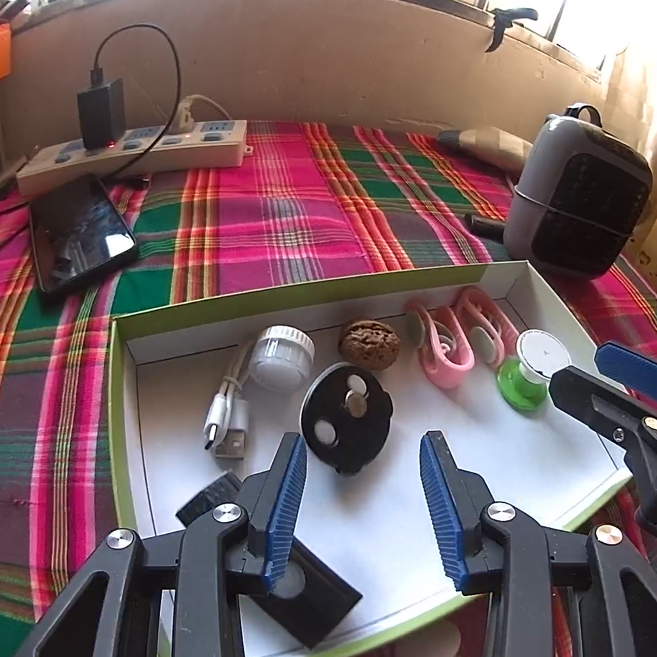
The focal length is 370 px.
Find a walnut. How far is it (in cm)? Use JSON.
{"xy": [369, 344], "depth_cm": 16.8}
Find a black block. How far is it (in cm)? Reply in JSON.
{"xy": [303, 600], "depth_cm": 9.7}
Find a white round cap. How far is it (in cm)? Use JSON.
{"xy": [282, 355], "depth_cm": 15.0}
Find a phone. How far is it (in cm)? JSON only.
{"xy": [82, 236], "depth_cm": 19.6}
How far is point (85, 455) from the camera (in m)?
0.127
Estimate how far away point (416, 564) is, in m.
0.132
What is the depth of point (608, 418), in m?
0.110
